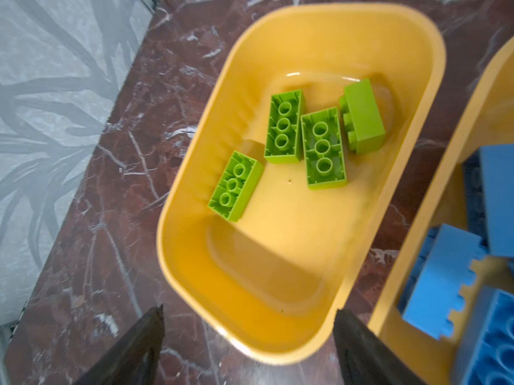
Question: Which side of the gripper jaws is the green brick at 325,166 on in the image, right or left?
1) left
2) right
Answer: 2

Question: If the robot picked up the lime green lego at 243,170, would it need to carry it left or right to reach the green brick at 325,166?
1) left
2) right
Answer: 2

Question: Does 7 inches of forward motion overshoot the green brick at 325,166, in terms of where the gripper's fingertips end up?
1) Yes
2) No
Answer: 1

